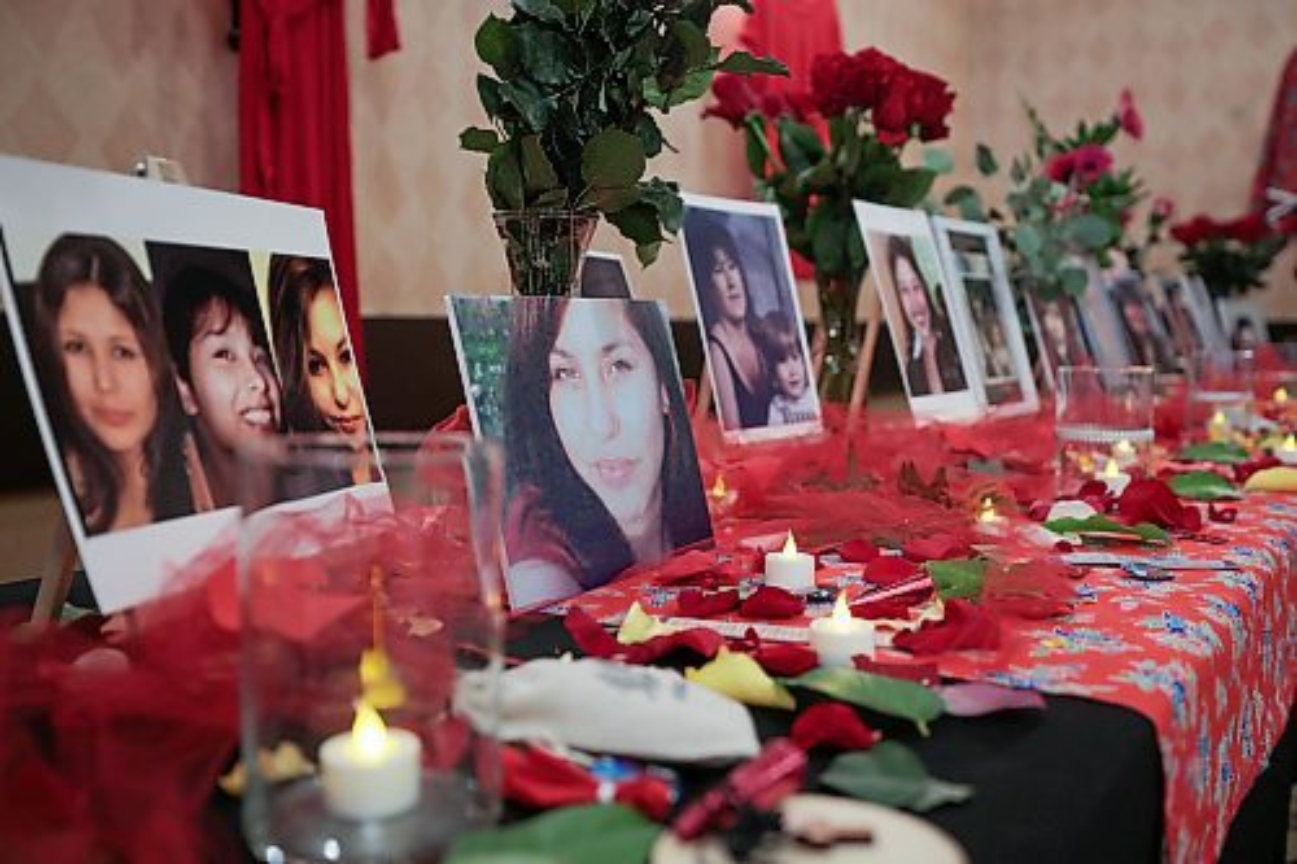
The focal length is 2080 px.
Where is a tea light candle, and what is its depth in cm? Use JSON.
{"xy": [369, 769], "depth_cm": 82.3}
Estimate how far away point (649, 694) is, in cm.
92.4
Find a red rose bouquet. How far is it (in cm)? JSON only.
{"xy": [839, 169], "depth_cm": 205.0}
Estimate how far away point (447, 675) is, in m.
0.875
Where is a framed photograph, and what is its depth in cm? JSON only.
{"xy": [582, 437], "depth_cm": 127.2}
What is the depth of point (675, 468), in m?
1.376
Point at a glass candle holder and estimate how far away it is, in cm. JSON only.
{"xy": [369, 647], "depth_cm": 87.1}
